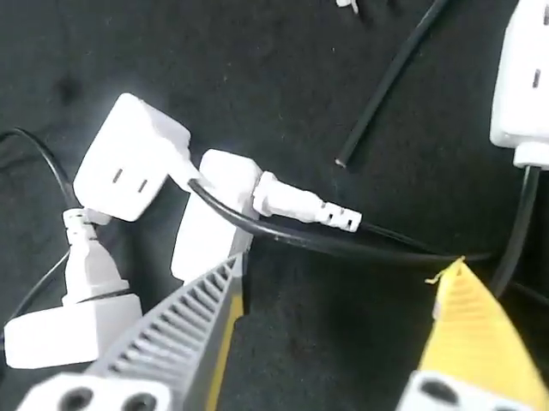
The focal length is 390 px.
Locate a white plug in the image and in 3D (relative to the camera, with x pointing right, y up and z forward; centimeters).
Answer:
(300, 206), at (1.3, -0.2, 14.3)

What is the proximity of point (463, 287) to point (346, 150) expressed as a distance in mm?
71

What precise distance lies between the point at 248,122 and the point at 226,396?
0.373 ft

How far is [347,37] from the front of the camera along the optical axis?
172 mm

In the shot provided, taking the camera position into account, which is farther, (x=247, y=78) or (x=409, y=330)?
(x=247, y=78)

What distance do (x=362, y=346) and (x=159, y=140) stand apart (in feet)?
0.353

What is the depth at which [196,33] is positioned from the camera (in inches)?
7.72

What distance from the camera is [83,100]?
0.206 meters

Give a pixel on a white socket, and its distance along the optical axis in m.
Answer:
(129, 157), 0.157 m

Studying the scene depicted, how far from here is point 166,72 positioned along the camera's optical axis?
195 millimetres

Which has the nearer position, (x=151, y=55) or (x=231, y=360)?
(x=231, y=360)

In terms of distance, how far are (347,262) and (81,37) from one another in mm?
189

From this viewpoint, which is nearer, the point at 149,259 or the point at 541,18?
the point at 541,18

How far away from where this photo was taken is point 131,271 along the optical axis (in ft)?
0.571

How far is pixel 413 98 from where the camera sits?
0.517ft

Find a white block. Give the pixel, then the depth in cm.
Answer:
(210, 218), 14.1 cm

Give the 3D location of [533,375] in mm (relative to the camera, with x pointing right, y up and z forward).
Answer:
(54, -35, 78)

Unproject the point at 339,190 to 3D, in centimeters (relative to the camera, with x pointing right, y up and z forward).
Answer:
(3.0, 0.4, 15.7)

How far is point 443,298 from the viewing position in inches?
4.08

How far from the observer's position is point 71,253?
0.503ft
